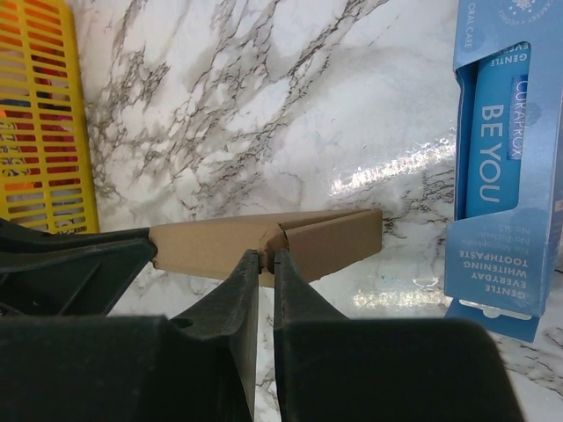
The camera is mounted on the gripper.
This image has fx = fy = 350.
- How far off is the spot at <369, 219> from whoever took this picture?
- Close to 7.4 inches.
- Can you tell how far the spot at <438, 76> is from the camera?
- Roughly 6.9 inches from the viewpoint.
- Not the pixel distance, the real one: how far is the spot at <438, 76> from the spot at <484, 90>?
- I'd say 1.5 inches.
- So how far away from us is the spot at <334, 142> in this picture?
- About 8.7 inches from the camera.
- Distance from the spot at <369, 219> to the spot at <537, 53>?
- About 4.0 inches apart.
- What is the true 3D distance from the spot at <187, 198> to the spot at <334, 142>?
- 7.2 inches
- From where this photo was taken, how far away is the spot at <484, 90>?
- It's roughly 5.6 inches from the lens.
